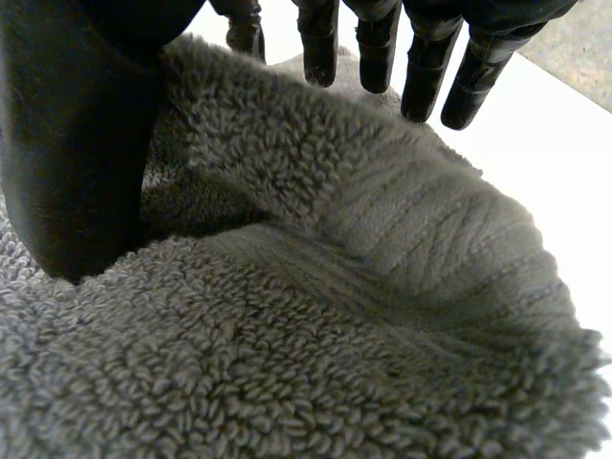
Query: Please compute the straight-line distance between the point at column 565, row 117 and the point at column 540, row 50. Use millimeters.
Result: Roughly 228 mm.
Query: I'd like the distance from the camera to the point at column 560, row 77. Use millimeters.
Result: Roughly 601 mm.
Query: Of the point at column 412, row 90 and the point at column 604, row 101, which has the smaller depth?
Result: The point at column 412, row 90.
Query: Check: the point at column 565, row 117 nearer than 620 mm to camera? Reply YES or NO.
Result: YES.
